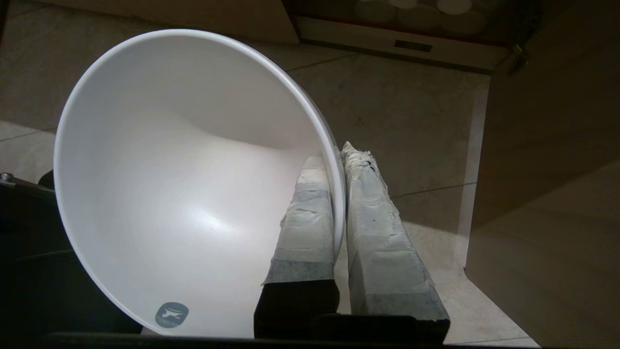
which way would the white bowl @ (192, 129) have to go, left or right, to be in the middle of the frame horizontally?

right

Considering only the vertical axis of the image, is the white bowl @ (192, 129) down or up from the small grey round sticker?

up

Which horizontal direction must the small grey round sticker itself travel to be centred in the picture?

right

